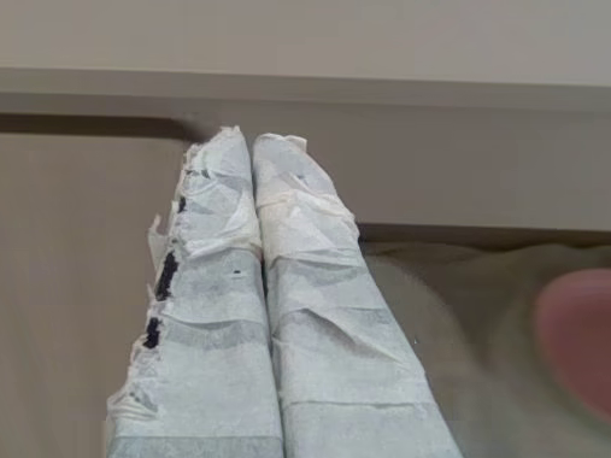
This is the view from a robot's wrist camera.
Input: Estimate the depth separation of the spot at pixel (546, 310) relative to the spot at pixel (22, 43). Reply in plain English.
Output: It's 45.4 cm farther away.
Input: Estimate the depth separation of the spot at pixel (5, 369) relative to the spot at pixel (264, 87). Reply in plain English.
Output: It's 13.4 cm farther away.
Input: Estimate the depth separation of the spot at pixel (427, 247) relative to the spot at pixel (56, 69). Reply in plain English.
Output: It's 56.0 cm farther away.
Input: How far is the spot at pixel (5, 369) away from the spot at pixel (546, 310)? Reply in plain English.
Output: They're about 52.8 cm apart.
